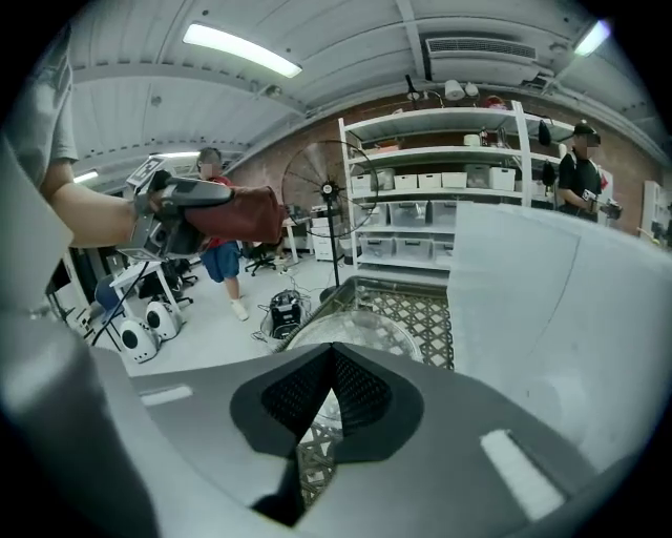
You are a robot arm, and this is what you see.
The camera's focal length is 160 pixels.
What's the depth to the cloth at x=249, y=213? Use a full sentence. In this image, the depth of the cloth at x=249, y=213 is roughly 7.1 inches.
Check whether the distance from the camera to the plate at x=352, y=328 is below 9 inches. Write 1 for yes and 0 for no. 0
I wonder if the surface at x=445, y=244 is further away from the camera than the surface at x=441, y=297. Write 1 for yes and 0 for no. 1
Depth reading at the surface at x=231, y=194? Use a full sentence. In this image, the depth of the surface at x=231, y=194 is roughly 6.9 inches.
What's the distance to the surface at x=264, y=350 from the camera position? Use a full sentence. The surface at x=264, y=350 appears at a camera distance of 43.2 inches.
distance camera the surface at x=468, y=266
Use a full sentence. The distance between the lens and the surface at x=468, y=266 is 8.8 inches.
distance camera the surface at x=386, y=329
Use a full sentence. The estimated depth of the surface at x=386, y=329 from the camera is 13.1 inches.
Calculate the distance from the plate at x=352, y=328 to the cloth at x=249, y=213. Use a full sentence. The plate at x=352, y=328 and the cloth at x=249, y=213 sit about 12.3 inches from each other.
